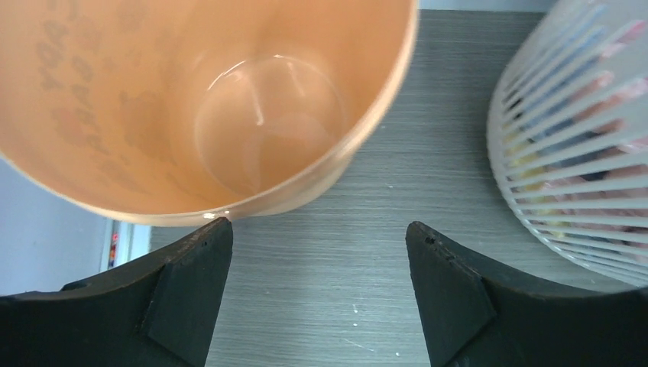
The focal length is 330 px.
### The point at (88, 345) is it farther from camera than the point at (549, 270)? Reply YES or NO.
NO

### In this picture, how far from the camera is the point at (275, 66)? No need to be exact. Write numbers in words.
thirty-four centimetres

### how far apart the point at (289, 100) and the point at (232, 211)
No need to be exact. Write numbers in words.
twenty-two centimetres

